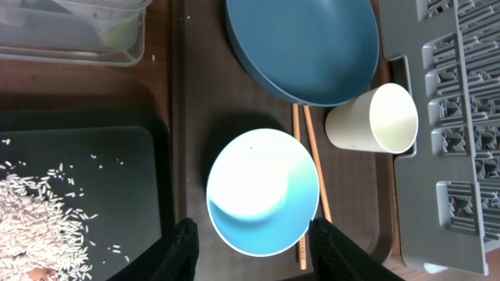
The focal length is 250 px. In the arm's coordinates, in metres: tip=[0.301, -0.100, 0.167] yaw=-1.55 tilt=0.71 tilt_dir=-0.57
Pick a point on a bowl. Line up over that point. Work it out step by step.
Bowl: pixel (262, 184)
Spot straight below the gripper: (175, 193)
Gap right in the image ≈ 0.096 m
Gap up in the image ≈ 0.007 m
Image right, in the arm's axes = (cos(yaw), sin(yaw)) = (cos(-1.55), sin(-1.55)) = (0.021, -1.000)
Image up, in the arm's axes = (-sin(yaw), cos(yaw)) = (1.000, 0.021)
Move = gap right × image right + gap up × image up = 0.096 × (0.021, -1.000) + 0.007 × (1.000, 0.021) = (0.009, -0.096) m
New position = tip + move = (0.301, -0.100) + (0.009, -0.096) = (0.310, -0.196) m
Length of the move = √(0.009² + (-0.096)²) = 0.096 m
Already lined up (within 0.02 m)? 0.096 ≥ 0.02, so no
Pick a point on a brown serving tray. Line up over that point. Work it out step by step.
Brown serving tray: pixel (223, 105)
Spot straight below the gripper: (175, 193)
Gap right in the image ≈ 0.047 m
Gap up in the image ≈ 0.093 m
Image right, in the arm's axes = (cos(yaw), sin(yaw)) = (cos(-1.55), sin(-1.55)) = (0.021, -1.000)
Image up, in the arm's axes = (-sin(yaw), cos(yaw)) = (1.000, 0.021)
Move = gap right × image right + gap up × image up = 0.047 × (0.021, -1.000) + 0.093 × (1.000, 0.021) = (0.094, -0.045) m
New position = tip + move = (0.301, -0.100) + (0.094, -0.045) = (0.395, -0.145) m
Length of the move = √(0.094² + (-0.045)²) = 0.104 m
Already lined up (within 0.02 m)? 0.104 ≥ 0.02, so no
